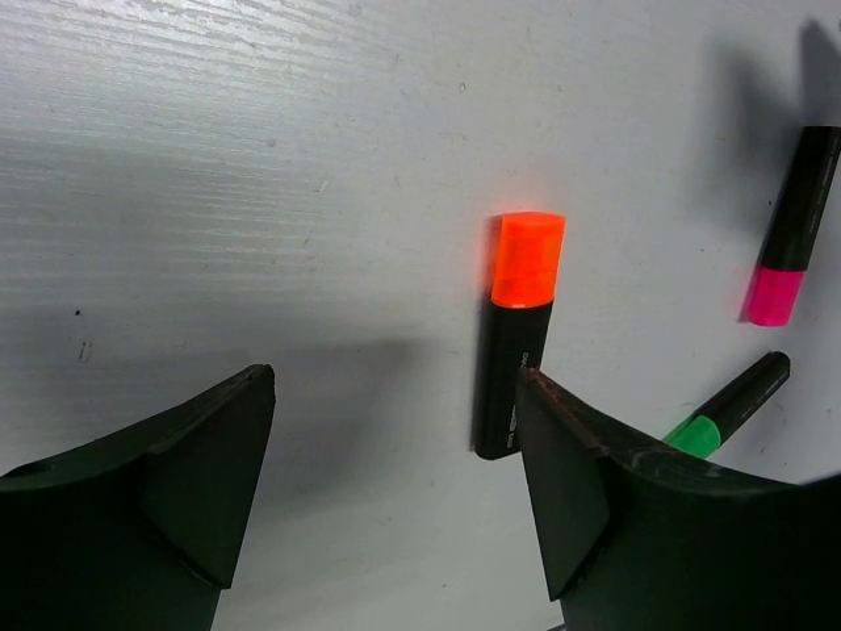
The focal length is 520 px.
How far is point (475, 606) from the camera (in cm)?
27.6
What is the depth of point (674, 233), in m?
0.24
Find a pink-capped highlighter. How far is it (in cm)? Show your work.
Location: (783, 262)
Opposite edges: (774, 218), (816, 232)
Apparent size = √((816 - 774)² + (232 - 218)²) = 44 px
Actual size ≈ 2.2 cm
Distance = focal length × actual size / apparent size = 520 × 2.2 / 44 = 26.0 cm
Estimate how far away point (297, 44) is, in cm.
14.0
